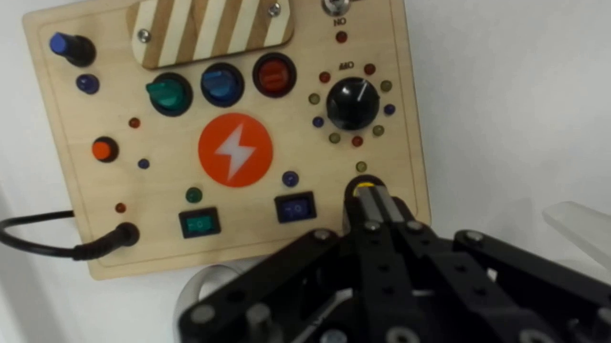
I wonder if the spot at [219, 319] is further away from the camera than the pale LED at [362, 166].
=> no
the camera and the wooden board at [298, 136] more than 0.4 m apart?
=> no
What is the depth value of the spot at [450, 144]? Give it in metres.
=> 0.211 m
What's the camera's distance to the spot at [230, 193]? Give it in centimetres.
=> 19.2 cm
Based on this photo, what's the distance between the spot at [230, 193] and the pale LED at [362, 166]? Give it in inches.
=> 2.9 in
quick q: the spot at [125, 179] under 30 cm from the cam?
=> yes
